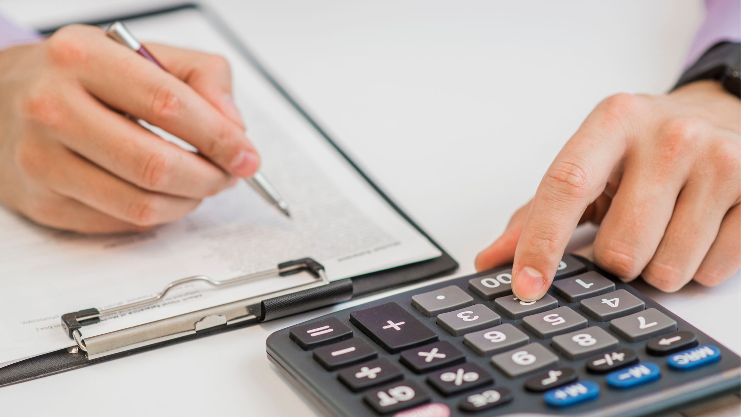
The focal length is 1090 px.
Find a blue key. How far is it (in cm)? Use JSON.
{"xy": [572, 394], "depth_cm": 33.6}
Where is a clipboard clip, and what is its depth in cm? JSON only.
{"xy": [279, 271], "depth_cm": 42.8}
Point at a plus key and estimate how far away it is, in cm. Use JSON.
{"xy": [392, 327], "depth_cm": 37.4}
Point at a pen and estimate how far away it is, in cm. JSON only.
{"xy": [142, 51], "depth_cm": 46.2}
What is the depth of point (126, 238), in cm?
46.7
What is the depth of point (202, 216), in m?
0.491
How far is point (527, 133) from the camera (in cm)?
58.0
